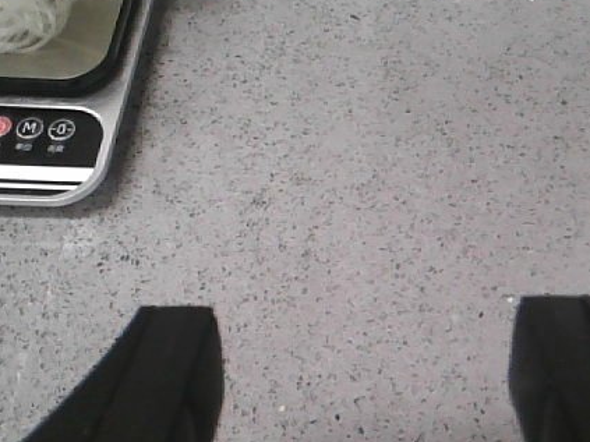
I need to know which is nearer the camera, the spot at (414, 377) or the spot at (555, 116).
The spot at (414, 377)
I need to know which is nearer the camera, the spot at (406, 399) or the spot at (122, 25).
The spot at (406, 399)
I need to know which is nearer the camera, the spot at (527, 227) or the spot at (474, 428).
The spot at (474, 428)
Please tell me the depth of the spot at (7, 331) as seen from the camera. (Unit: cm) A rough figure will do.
~30 cm
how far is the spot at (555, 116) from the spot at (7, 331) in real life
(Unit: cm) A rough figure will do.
~28 cm
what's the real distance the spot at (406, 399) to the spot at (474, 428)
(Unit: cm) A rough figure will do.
~3 cm
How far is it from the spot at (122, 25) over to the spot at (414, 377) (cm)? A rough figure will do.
~22 cm
